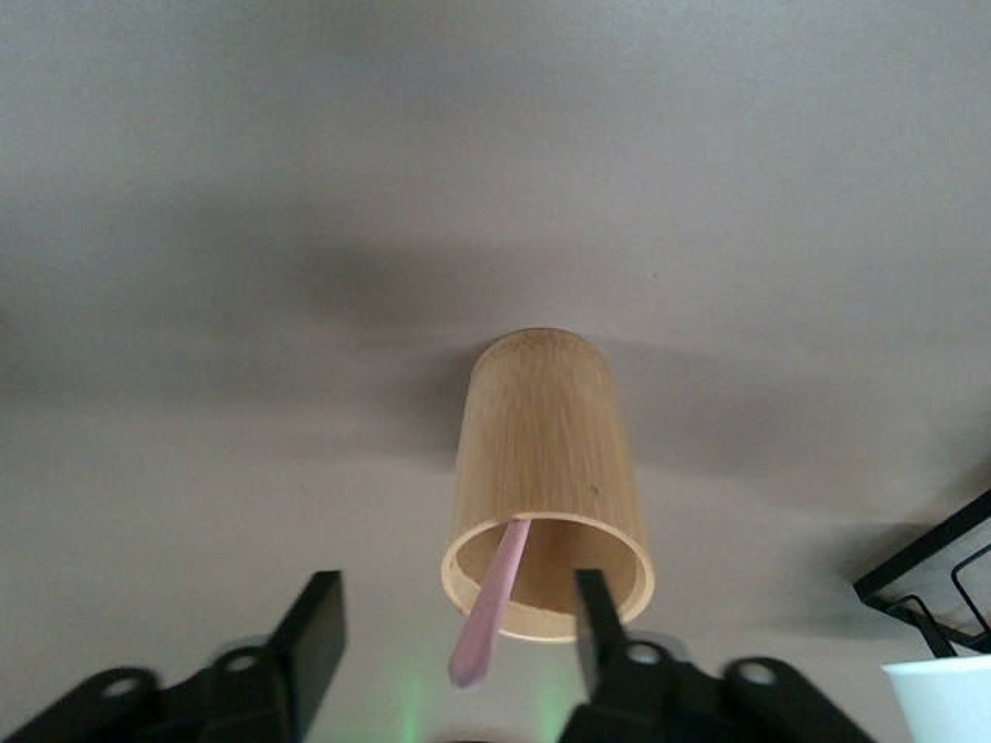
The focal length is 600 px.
For pointing at the brown cylindrical holder at (545, 448), the required shift in the wrist image is up.
Measured sideways from the fingers, the position of the brown cylindrical holder at (545, 448) is one inch right.
The gap from the gripper tips to the pale-pink chopstick at (473, 650) is around one inch.
